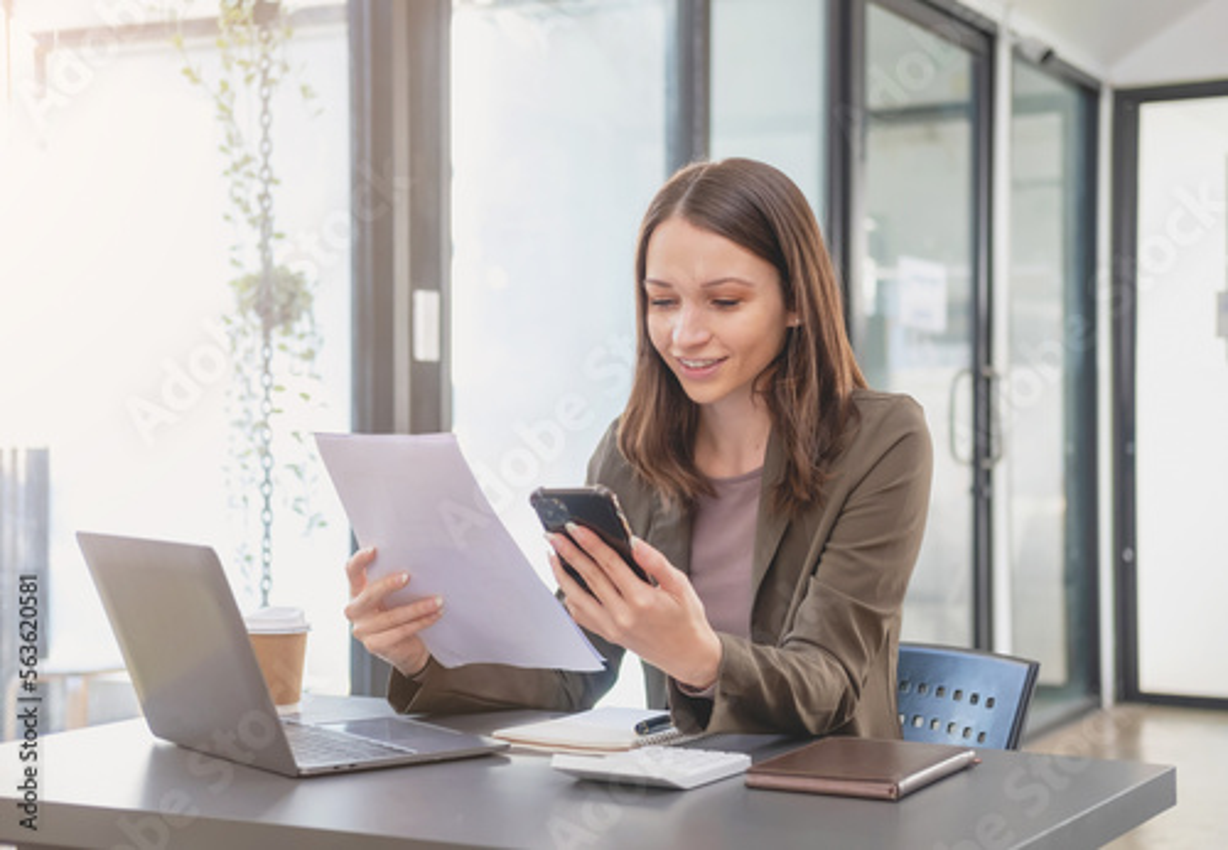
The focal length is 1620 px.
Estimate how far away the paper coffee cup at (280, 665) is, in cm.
172.8
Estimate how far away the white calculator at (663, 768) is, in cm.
135.9
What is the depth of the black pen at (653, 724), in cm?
164.9
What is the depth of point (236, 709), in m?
1.50
